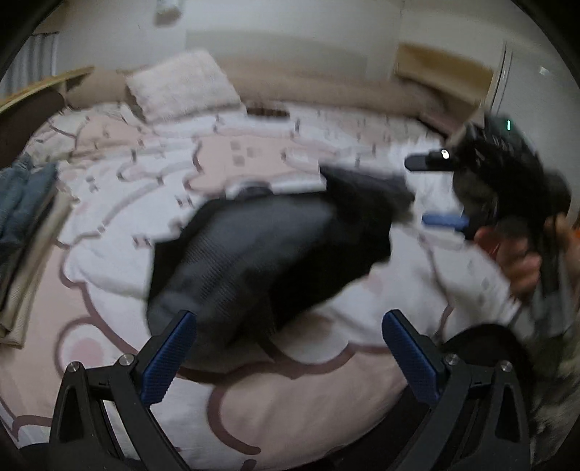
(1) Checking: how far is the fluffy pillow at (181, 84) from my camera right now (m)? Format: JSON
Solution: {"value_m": 0.569}
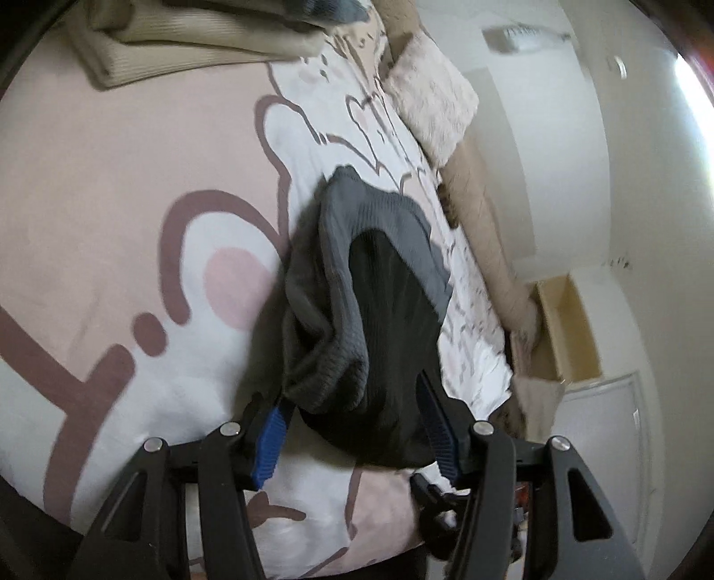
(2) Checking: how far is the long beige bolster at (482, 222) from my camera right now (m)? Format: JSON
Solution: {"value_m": 1.080}
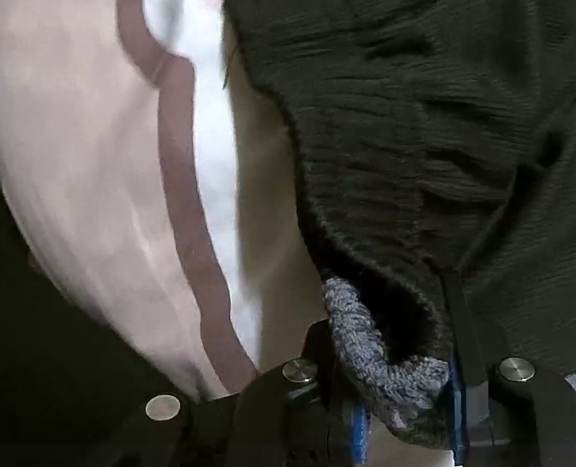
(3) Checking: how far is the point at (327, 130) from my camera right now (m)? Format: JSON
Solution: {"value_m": 0.110}
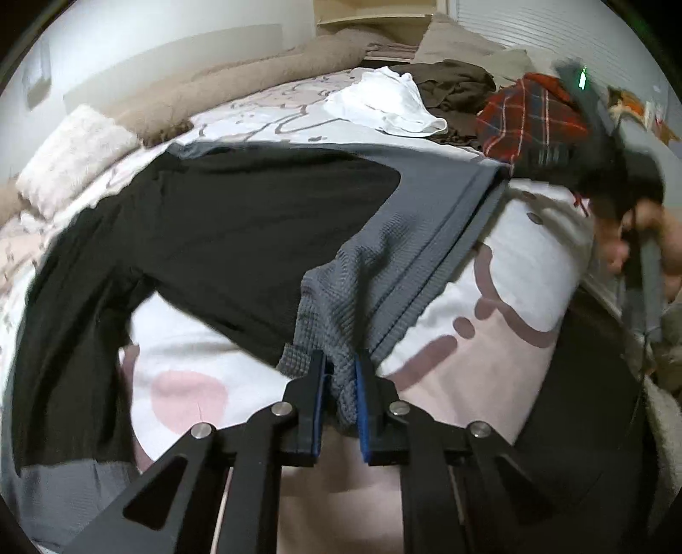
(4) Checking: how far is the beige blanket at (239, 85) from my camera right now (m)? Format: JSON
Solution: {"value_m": 0.725}
